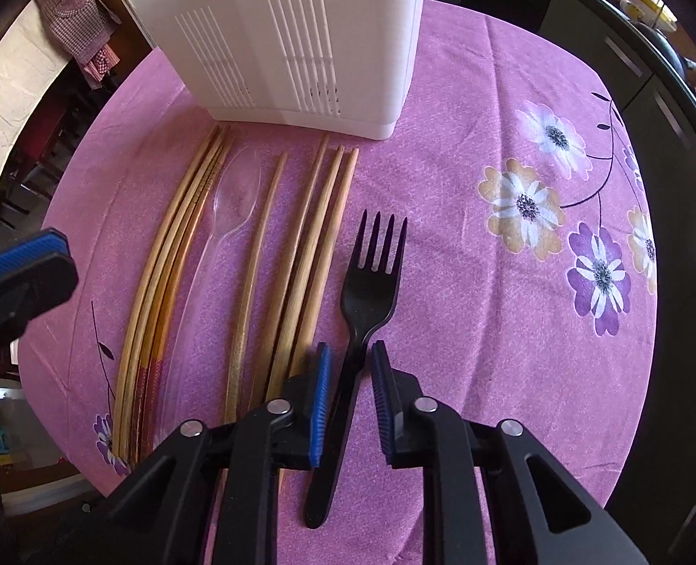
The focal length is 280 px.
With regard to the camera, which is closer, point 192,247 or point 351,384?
point 351,384

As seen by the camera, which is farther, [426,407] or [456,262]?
[456,262]

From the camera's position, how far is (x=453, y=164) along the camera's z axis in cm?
14.6

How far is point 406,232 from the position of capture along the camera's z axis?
139 millimetres

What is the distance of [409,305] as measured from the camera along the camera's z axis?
13.2 centimetres

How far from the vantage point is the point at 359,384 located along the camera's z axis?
4.97 inches

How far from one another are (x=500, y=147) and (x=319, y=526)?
0.248 m

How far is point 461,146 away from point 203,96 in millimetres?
166

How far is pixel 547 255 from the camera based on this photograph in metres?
0.132

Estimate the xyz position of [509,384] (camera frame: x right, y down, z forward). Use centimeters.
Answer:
(8.2, 5.1, 12.1)

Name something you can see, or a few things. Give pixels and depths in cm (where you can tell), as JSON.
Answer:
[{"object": "wooden chopsticks", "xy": [330, 245], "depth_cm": 13.7}, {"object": "clear plastic spoon", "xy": [236, 193]}, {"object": "black fork", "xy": [372, 285], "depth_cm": 13.3}]

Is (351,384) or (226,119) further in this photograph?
(226,119)

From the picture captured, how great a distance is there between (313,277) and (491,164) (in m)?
0.124

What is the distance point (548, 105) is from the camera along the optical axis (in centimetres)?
15.7

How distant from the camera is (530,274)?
0.131 metres

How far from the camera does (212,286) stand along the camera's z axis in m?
0.139

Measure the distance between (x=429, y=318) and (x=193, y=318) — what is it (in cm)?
12.2

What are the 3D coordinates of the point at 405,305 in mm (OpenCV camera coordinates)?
(27, 11, 133)
